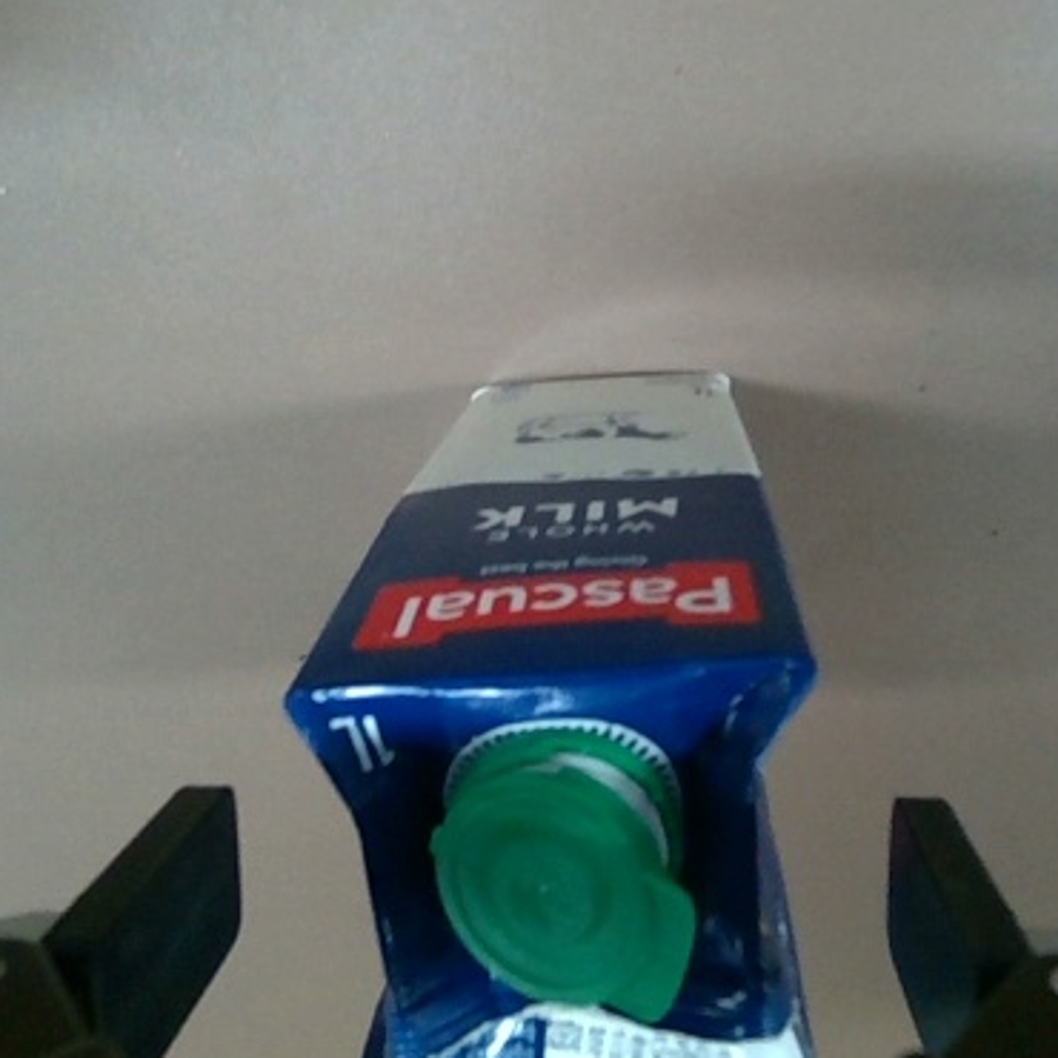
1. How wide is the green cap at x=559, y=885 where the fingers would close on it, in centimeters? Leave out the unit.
3.1
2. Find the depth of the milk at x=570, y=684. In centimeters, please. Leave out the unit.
14.3
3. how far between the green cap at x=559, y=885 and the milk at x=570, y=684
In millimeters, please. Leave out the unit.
24
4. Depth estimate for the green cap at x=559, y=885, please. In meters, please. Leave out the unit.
0.134
